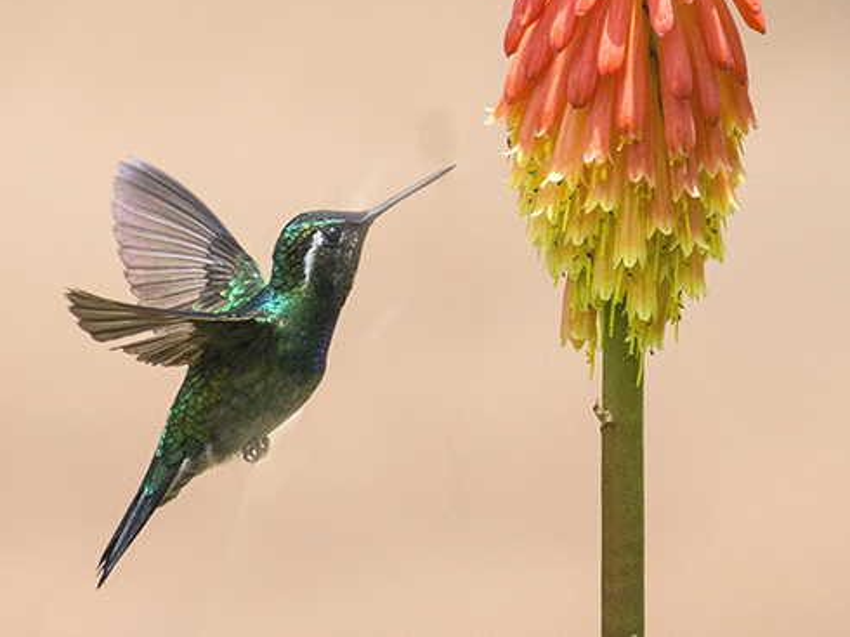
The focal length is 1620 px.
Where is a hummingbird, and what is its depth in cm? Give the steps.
Position in the image: (219, 325)
Edges: (98, 585), (302, 214)
Apparent size = sqrt((302 - 98)**2 + (585 - 214)**2) = 423 px
Physical size ~ 8.8 cm
Depth = focal length * physical size / apparent size = 1620 * 8.8 / 423 = 33.7 cm
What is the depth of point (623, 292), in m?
0.31
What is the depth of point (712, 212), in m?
0.31
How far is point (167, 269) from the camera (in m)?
0.38
